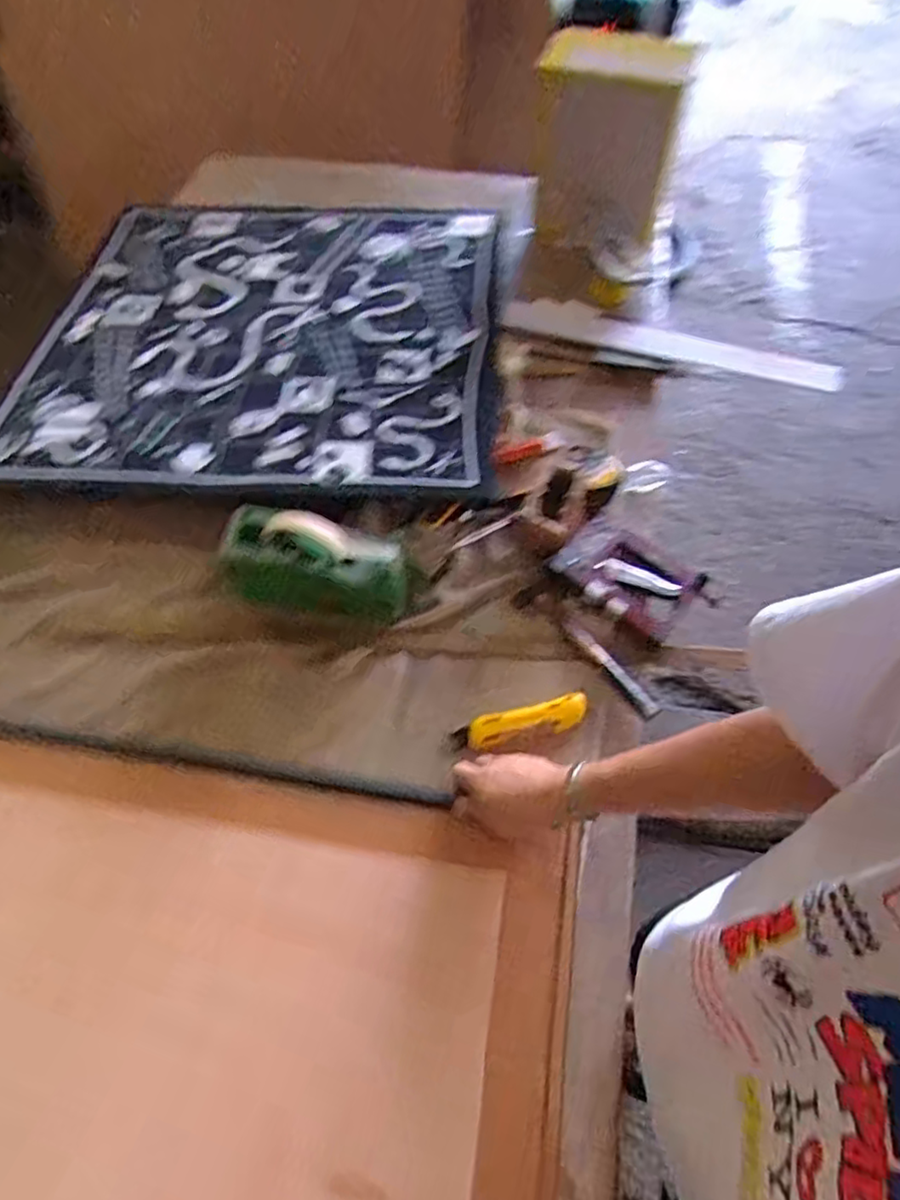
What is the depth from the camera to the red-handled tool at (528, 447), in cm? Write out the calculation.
Edge pixels: (492, 458), (565, 442)
True size across the line of sight ≈ 10.2 cm
Size in the image = √((565 − 492)² + (458 − 442)²) = 75 px
Focal length ≈ 670 px
Distance from the camera = focal length × true size ÷ size in the image = 670 × 10.2 ÷ 75 = 91.1 cm
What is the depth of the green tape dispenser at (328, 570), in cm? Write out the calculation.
Edge pixels: (219, 548), (413, 580)
True size across the line of sight ≈ 22.2 cm
Size in the image = √((413 − 219)² + (580 − 548)²) = 197 px
Distance from the camera = focal length × true size ÷ size in the image = 670 × 22.2 ÷ 197 = 75.5 cm
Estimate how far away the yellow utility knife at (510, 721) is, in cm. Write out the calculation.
Edge pixels: (448, 742), (587, 707)
True size across the line of sight ≈ 15.5 cm
Size in the image = √((587 − 448)² + (742 − 707)²) = 143 px
Distance from the camera = focal length × true size ÷ size in the image = 670 × 15.5 ÷ 143 = 72.6 cm
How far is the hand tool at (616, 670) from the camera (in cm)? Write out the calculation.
Edge pixels: (562, 620), (655, 716)
True size across the line of sight ≈ 15.2 cm
Size in the image = √((655 − 562)² + (716 − 620)²) = 134 px
Distance from the camera = focal length × true size ÷ size in the image = 670 × 15.2 ÷ 134 = 76.0 cm
